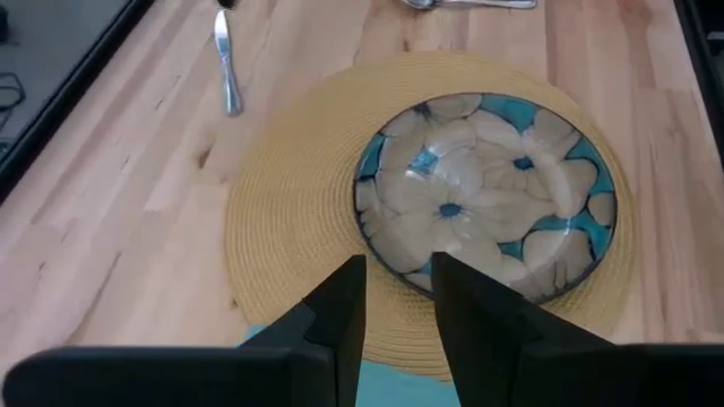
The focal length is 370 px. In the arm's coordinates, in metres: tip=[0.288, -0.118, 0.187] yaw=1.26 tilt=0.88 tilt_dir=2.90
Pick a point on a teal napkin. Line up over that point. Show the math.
Teal napkin: at (390, 388)
Going straight down, the gripper lands at: (403, 360)
Offset right in the image ≈ -0.009 m
Offset up in the image ≈ -0.020 m
Image right, in the arm's axes = (cos(yaw), sin(yaw)) = (cos(1.26), sin(1.26)) = (0.306, 0.952)
Image up, in the arm's axes = (-sin(yaw), cos(yaw)) = (-0.952, 0.306)
Move = offset right × image right + offset up × image up = -0.009 × (0.306, 0.952) + (-0.020) × (-0.952, 0.306) = (0.016, -0.015) m
Goal = tip + move = (0.288, -0.118) + (0.016, -0.015) = (0.304, -0.133) m
Distance to move = √(0.016² + (-0.015)²) = 0.022 m
Lined up already (within 0.02 m)? 0.022 ≥ 0.02, so no
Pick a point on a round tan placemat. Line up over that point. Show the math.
Round tan placemat: at (292, 233)
Going straight down, the gripper lands at: (403, 360)
Offset right in the image ≈ -0.097 m
Offset up in the image ≈ 0.113 m
Image right, in the arm's axes = (cos(yaw), sin(yaw)) = (cos(1.26), sin(1.26)) = (0.306, 0.952)
Image up, in the arm's axes = (-sin(yaw), cos(yaw)) = (-0.952, 0.306)
Move = offset right × image right + offset up × image up = -0.097 × (0.306, 0.952) + 0.113 × (-0.952, 0.306) = (-0.137, -0.058) m
Goal = tip + move = (0.288, -0.118) + (-0.137, -0.058) = (0.151, -0.176) m
Distance to move = √((-0.137)² + (-0.058)²) = 0.149 m
Lined up already (within 0.02 m)? 0.149 ≥ 0.02, so no
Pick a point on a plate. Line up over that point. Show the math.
Plate: at (483, 182)
Going straight down, the gripper lands at: (403, 360)
Offset right in the image ≈ 0.080 m
Offset up in the image ≈ 0.147 m
Image right, in the arm's axes = (cos(yaw), sin(yaw)) = (cos(1.26), sin(1.26)) = (0.306, 0.952)
Image up, in the arm's axes = (-sin(yaw), cos(yaw)) = (-0.952, 0.306)
Move = offset right × image right + offset up × image up = 0.080 × (0.306, 0.952) + 0.147 × (-0.952, 0.306) = (-0.115, 0.121) m
Goal = tip + move = (0.288, -0.118) + (-0.115, 0.121) = (0.173, 0.003) m
Distance to move = √((-0.115)² + 0.121²) = 0.167 m
Lined up already (within 0.02 m)? 0.167 ≥ 0.02, so no
